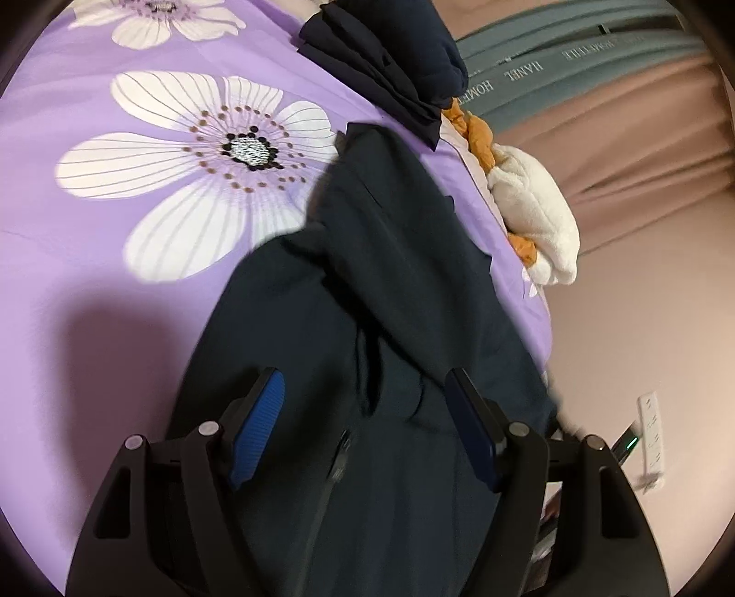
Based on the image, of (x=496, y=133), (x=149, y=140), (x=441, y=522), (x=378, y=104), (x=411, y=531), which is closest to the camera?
(x=149, y=140)

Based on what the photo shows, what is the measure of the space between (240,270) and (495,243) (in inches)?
23.20

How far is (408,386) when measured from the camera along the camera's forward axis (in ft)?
0.655

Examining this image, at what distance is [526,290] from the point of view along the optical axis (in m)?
0.697

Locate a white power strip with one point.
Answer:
(653, 441)

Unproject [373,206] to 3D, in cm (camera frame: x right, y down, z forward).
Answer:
(0.4, -6.7, 19.5)

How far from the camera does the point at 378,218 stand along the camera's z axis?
0.629ft

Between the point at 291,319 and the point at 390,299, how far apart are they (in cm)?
6.6

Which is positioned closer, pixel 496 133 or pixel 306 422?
pixel 306 422

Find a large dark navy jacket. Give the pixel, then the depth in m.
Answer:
[395,294], 0.189 m

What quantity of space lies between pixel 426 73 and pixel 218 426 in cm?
50.5

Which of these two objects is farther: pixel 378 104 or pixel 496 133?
pixel 496 133

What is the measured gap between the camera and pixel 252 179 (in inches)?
7.03

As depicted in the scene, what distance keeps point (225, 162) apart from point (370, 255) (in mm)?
124

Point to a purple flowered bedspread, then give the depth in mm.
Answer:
(138, 257), 106 mm

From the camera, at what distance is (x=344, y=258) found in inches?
6.87

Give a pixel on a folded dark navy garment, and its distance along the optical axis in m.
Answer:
(386, 69), 0.337 m

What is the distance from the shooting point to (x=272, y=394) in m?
0.103

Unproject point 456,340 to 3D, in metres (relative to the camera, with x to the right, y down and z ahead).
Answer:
(0.066, 0.030, 0.203)

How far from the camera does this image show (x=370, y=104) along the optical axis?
0.372m

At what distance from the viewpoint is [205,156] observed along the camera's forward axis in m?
0.151
